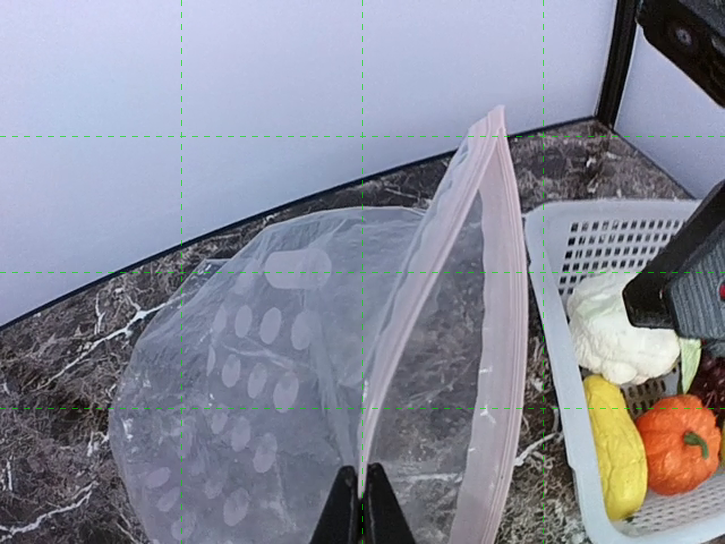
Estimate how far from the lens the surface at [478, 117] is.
Approx. 52 centimetres.
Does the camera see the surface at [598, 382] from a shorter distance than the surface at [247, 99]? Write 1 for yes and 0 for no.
1
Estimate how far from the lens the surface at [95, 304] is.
Approx. 44 centimetres.
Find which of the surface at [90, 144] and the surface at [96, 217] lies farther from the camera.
The surface at [96, 217].
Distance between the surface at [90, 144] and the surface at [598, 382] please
Approx. 55 centimetres.
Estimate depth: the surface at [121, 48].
Approx. 31 centimetres.
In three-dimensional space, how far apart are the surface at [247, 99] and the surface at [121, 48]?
Approx. 16 centimetres.
